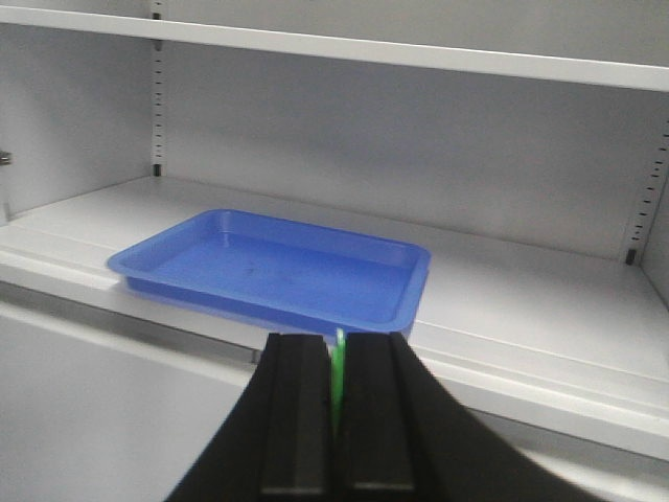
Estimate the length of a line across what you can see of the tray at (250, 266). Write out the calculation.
True size ≈ 32.2 cm
Edges: (137, 244), (418, 299)
Apparent size = √((418 - 137)² + (299 - 244)²) = 286 px
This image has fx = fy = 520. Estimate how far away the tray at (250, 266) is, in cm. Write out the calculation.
Depth = focal length · true size / apparent size = 520 · 32.2 / 286 = 58.5 cm
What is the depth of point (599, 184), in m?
0.774
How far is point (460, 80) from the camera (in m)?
0.798
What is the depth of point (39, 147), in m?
0.752
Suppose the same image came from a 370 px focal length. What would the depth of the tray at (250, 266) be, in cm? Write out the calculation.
Depth = focal length · true size / apparent size = 370 · 32.2 / 286 = 41.7 cm
